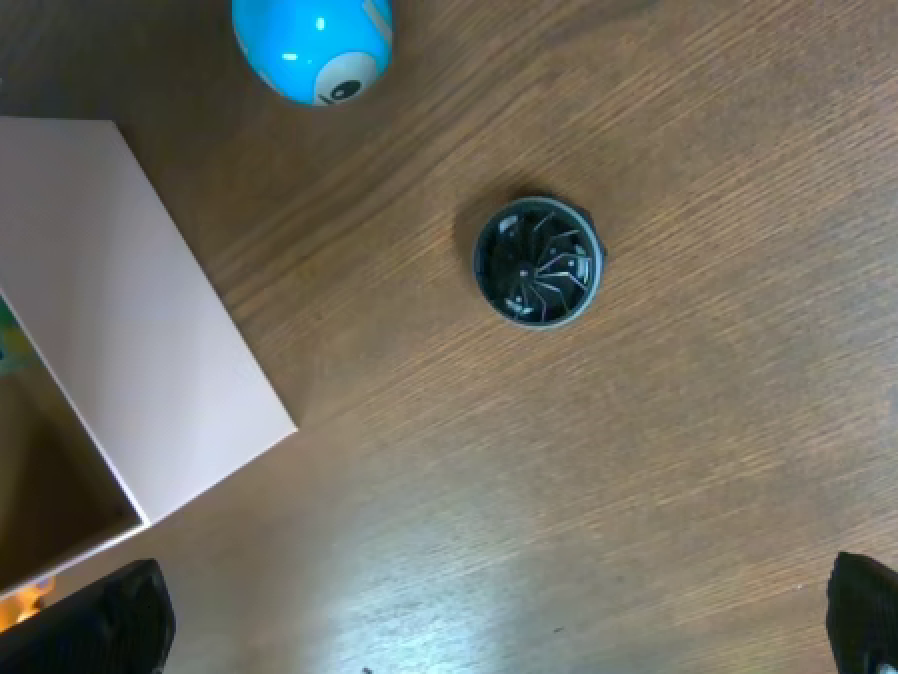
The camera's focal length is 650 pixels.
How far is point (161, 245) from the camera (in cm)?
32.3
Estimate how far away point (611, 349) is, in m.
0.281
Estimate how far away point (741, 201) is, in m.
0.246
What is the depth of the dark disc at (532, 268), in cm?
26.0
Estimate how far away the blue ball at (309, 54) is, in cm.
24.2
